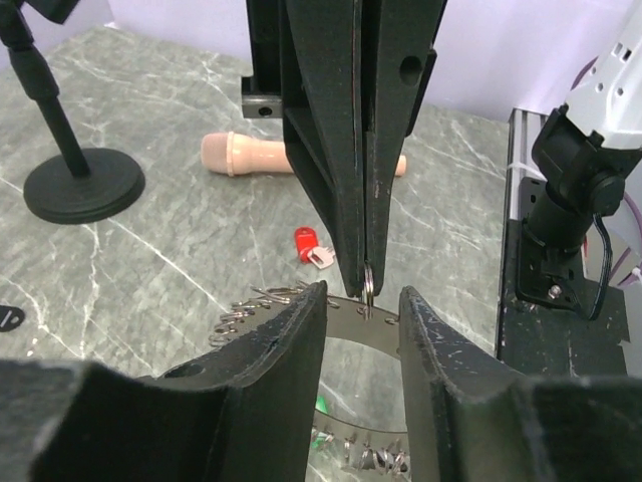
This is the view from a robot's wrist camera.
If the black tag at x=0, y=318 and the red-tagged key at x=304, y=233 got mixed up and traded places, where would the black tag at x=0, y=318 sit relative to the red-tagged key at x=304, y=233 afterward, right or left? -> Right.
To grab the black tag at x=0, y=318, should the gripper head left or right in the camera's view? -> Left.
